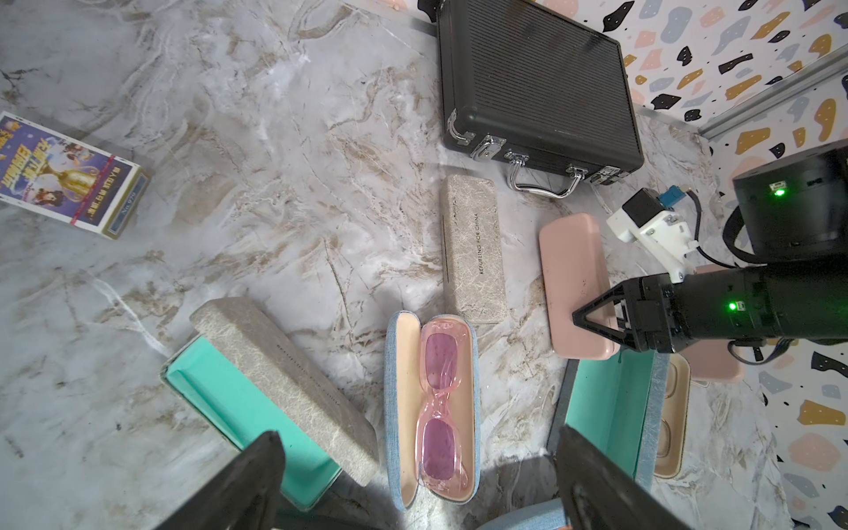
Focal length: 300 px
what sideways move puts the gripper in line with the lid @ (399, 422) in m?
Left by 0.017 m.
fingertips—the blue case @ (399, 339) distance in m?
0.182 m.
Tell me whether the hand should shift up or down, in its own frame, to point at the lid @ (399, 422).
Down.
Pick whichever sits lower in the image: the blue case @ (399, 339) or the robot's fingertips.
The robot's fingertips.
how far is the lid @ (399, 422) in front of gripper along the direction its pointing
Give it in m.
0.110 m.
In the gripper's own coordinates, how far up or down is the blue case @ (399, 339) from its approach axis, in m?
Down by 0.086 m.
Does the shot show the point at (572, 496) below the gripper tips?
Yes.
